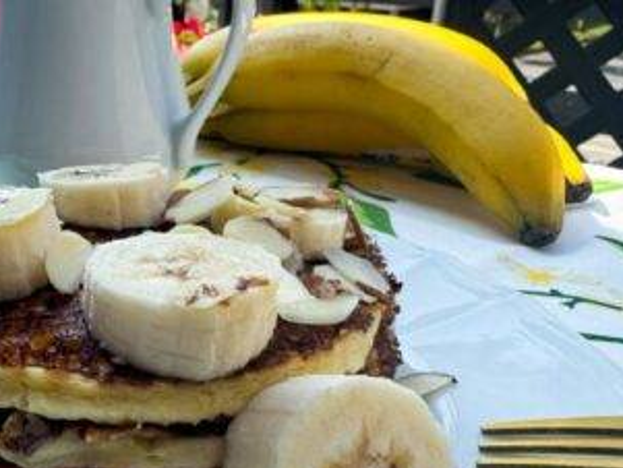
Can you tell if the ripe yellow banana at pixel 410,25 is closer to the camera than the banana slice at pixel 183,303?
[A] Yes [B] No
B
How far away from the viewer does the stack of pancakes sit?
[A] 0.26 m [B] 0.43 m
A
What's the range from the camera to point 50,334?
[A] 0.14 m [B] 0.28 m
B
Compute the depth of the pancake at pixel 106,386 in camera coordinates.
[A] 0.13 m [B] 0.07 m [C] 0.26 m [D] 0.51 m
C
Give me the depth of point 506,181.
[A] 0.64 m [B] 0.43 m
B
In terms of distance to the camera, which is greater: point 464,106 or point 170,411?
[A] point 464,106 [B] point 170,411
A
